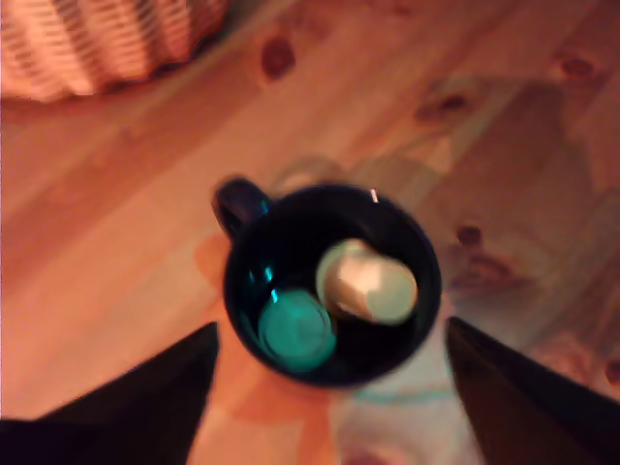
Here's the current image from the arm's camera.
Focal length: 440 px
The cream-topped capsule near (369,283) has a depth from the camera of 180 millimeters.
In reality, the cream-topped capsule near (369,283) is 29 millimeters wide.
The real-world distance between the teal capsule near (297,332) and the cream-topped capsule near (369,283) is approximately 45 millimeters.
